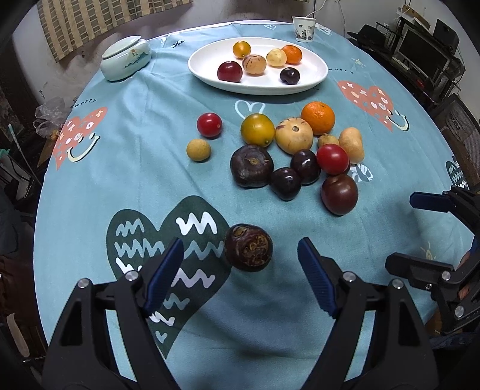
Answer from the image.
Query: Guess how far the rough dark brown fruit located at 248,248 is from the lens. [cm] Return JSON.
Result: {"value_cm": 14.2}
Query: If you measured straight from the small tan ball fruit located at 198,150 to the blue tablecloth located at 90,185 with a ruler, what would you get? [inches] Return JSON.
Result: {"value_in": 6.3}
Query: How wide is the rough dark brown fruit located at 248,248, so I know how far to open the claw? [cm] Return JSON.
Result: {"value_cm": 4.0}
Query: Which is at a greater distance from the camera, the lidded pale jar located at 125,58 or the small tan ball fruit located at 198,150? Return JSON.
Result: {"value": "lidded pale jar"}
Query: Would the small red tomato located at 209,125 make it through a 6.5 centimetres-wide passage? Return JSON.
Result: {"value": true}
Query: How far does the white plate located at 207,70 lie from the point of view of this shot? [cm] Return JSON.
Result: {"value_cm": 27.9}
